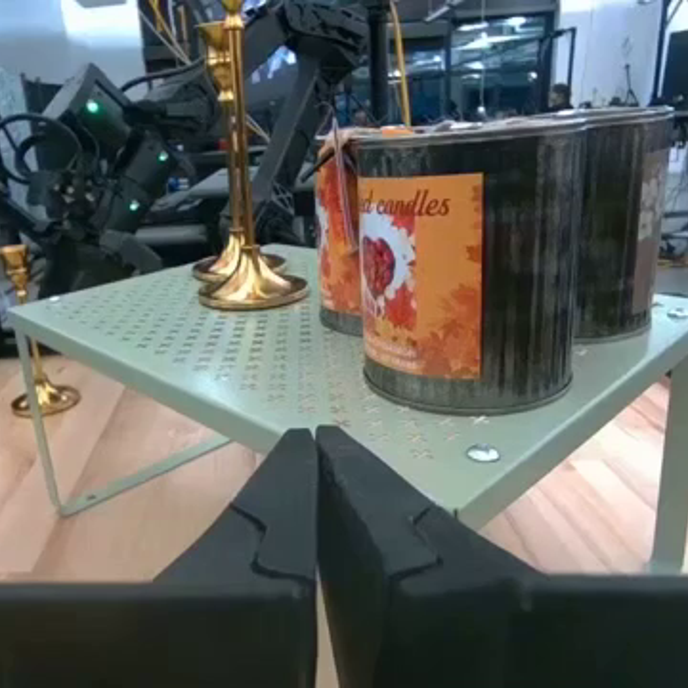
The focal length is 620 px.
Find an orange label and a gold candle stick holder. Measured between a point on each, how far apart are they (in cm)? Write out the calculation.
Orange label: at (423, 218), depth ≈ 17.1 cm
Gold candle stick holder: at (58, 398), depth ≈ 62.9 cm
Difference in the image plane ≈ 26.4 cm
Depth difference = 62.9 - 17.1 = 45.8 cm
Total distance = √(difference in the image plane² + depth difference²) = √(26.4² + 45.8²) = 52.9 cm
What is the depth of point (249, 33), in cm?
67.3
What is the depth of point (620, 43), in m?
3.218
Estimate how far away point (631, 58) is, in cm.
322.2
